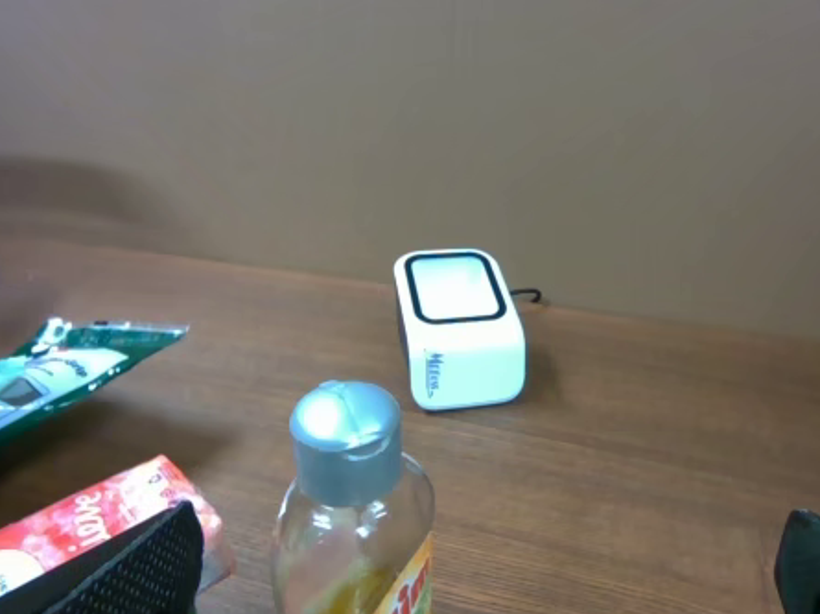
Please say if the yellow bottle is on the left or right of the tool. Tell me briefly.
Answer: Hmm, left.
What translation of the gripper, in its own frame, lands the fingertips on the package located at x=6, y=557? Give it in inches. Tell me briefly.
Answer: 5.9 in to the left, 2.8 in down and 2.5 in forward in the hand's frame.
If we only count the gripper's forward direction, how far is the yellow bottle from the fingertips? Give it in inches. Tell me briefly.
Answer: 2.3 in or so.
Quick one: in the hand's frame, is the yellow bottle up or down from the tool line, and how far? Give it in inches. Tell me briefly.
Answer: Approximately 2.6 in down.
